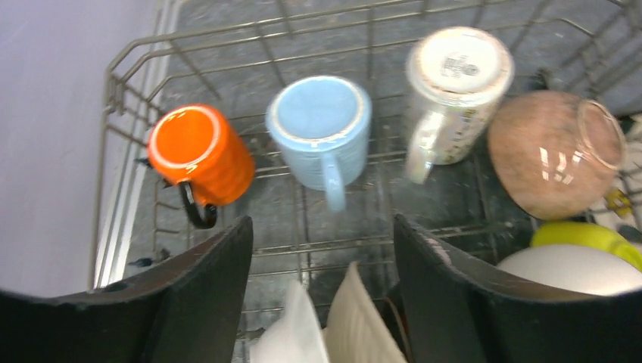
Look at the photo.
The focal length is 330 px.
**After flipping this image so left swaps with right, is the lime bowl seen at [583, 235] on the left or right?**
left

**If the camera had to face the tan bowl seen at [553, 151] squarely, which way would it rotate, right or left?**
right

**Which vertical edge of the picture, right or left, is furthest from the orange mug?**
right

